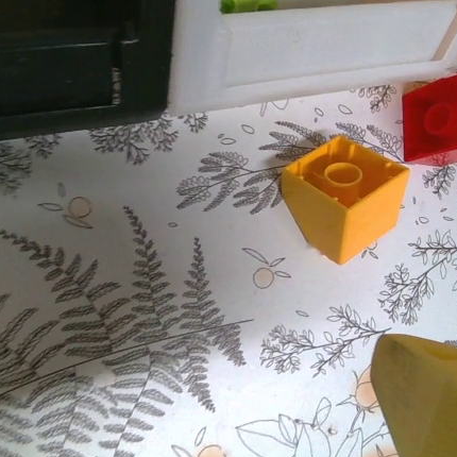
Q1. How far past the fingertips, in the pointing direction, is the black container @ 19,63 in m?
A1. about 0.035 m

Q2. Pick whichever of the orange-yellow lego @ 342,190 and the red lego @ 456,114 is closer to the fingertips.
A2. the orange-yellow lego

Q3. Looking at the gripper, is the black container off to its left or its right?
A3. left

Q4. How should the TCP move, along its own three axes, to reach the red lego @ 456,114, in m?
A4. right: 0.111 m, up: 0.033 m, forward: 0.092 m

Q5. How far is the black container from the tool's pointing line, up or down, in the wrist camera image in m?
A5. up: 0.059 m

